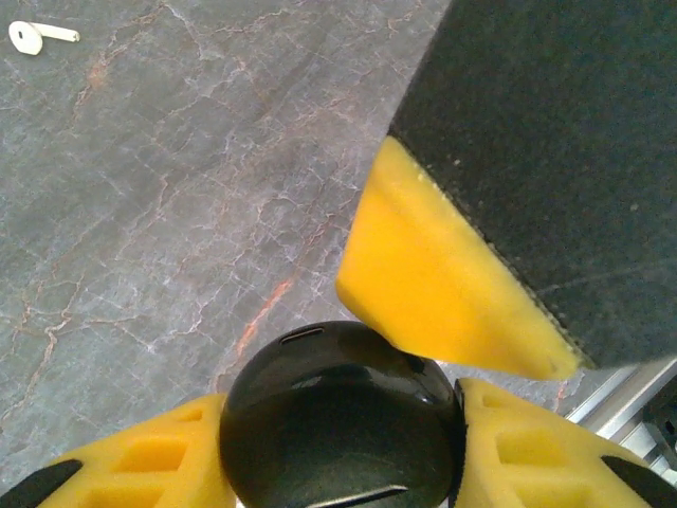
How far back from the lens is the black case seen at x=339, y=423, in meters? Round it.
I'd estimate 0.07 meters.
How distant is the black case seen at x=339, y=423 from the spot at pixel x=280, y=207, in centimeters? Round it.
About 20 centimeters.
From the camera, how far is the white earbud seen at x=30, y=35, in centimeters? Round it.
Depth: 23 centimeters.
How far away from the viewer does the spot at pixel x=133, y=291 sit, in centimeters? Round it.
About 24 centimeters from the camera.
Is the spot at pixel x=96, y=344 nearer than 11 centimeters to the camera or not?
no
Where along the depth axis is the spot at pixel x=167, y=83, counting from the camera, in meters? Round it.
It's 0.25 meters away.
